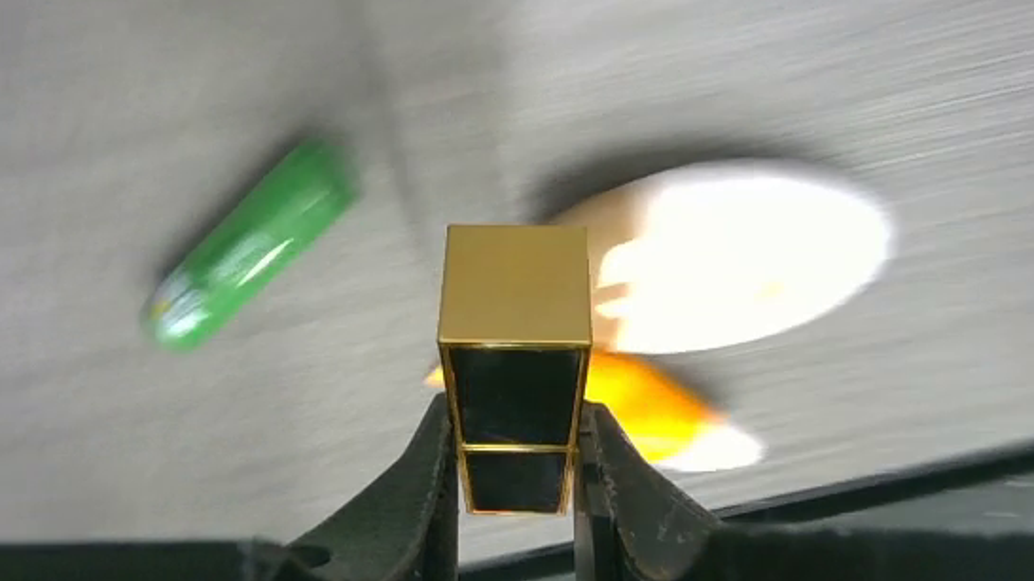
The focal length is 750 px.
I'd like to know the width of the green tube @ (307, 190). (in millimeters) I'd say 18 millimeters.
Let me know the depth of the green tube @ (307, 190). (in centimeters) 17.9 centimeters or so.
